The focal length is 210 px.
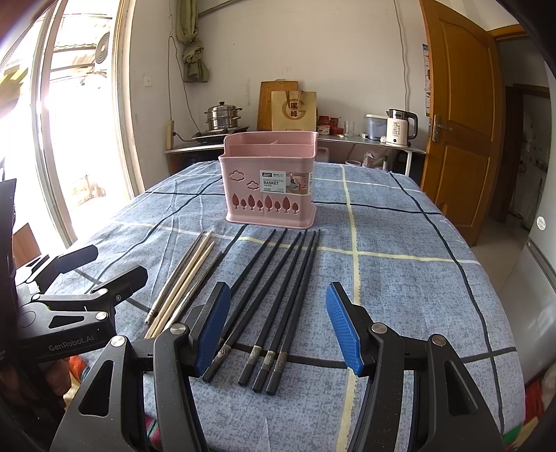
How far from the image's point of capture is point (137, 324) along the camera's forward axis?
0.563ft

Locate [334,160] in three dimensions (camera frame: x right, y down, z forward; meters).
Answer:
(0.458, -0.579, 1.594)

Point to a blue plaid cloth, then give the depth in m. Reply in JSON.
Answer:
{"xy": [417, 278], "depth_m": 0.215}

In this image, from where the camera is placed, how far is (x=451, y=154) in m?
0.987

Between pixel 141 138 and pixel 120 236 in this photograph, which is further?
pixel 141 138

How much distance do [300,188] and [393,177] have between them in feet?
1.385

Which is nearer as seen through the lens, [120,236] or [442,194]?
[120,236]

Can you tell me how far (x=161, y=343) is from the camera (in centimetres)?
6.4

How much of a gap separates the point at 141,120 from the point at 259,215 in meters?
1.399

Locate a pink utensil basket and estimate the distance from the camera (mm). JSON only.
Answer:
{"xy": [243, 163], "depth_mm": 297}

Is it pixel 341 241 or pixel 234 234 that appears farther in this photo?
pixel 234 234

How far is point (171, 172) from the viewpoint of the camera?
59.59 inches

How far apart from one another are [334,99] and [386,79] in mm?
481

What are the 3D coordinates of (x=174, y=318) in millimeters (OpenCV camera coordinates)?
(-101, 84, 183)

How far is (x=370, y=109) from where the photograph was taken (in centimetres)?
134.0

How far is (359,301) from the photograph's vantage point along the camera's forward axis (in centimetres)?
19.7

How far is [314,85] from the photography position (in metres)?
1.357

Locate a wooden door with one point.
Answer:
(458,121)

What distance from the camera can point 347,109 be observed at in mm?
1391

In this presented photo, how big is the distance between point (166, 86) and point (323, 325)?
1810mm
